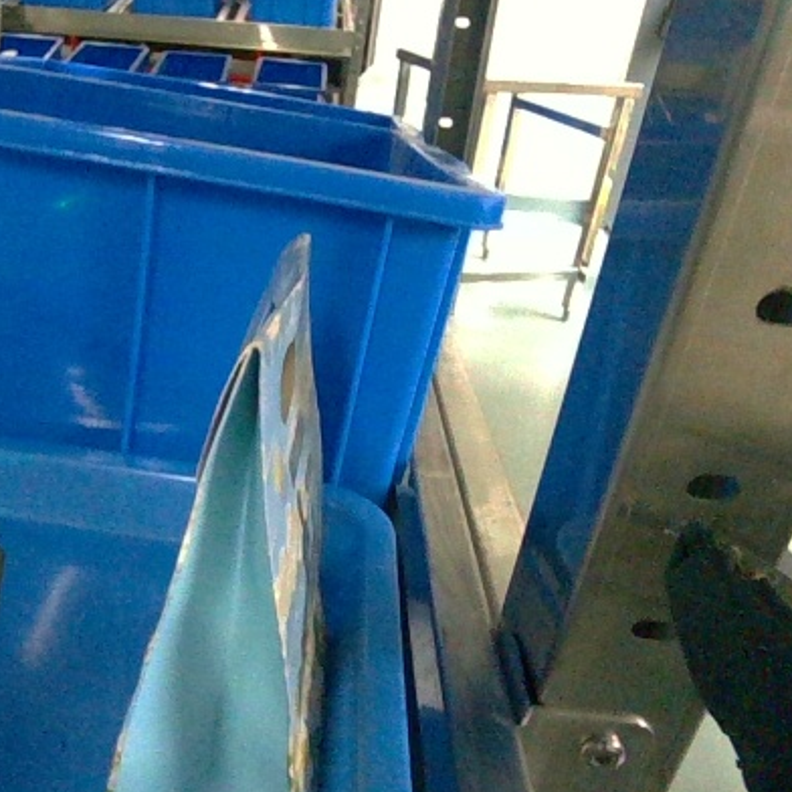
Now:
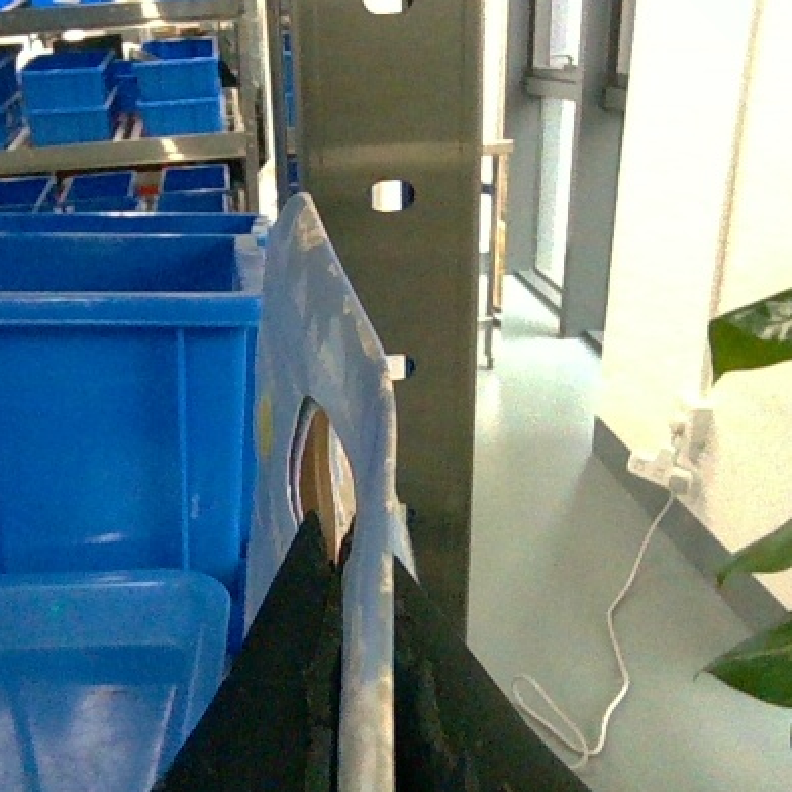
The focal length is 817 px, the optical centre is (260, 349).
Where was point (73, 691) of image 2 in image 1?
hidden
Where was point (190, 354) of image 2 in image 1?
[390, 249]
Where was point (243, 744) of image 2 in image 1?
on the gripper
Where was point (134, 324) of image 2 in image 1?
[335, 201]
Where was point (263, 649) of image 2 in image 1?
on the gripper
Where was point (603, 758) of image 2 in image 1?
hidden
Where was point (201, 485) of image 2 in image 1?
[365, 395]
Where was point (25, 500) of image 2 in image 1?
[171, 377]
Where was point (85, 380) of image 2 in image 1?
[264, 257]
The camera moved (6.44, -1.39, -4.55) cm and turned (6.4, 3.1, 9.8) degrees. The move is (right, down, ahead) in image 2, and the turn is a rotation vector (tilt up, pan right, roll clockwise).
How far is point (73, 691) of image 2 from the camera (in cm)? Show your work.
In image 1: hidden, so can't triangulate
Depth ≈ 37.0 cm
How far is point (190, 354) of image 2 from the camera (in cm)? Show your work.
In image 1: (390, 249)
Lens distortion: small
With the camera's turn undone = (390, 249) rotated by (-6.4, -3.1, -9.8) degrees = (333, 324)
Shift in x = 333 - 190 = 143 px
Pixels from centre = 333 - 260 = 73 px
Depth = (focal length × move right - pixels from centre × move ahead) / shift = (817 × 6.44 - 73 × (-4.55)) / 143 = (5261.48 - (-332.15)) / 143 = 5593.63 / 143 = 39.1 cm
